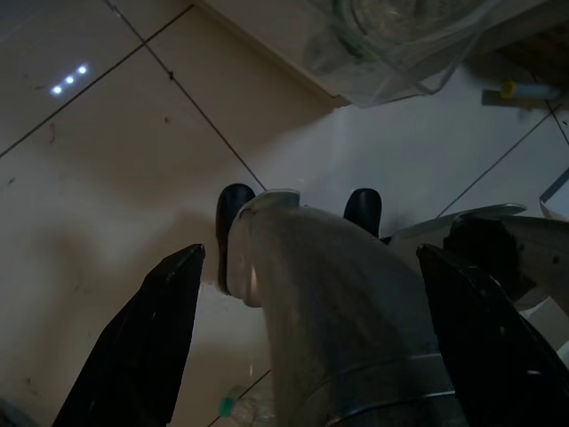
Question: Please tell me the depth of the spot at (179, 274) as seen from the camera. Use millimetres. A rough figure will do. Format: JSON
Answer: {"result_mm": 93}

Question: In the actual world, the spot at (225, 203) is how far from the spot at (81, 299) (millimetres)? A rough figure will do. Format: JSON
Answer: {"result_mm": 273}

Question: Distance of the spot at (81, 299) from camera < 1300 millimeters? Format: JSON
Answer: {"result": true}

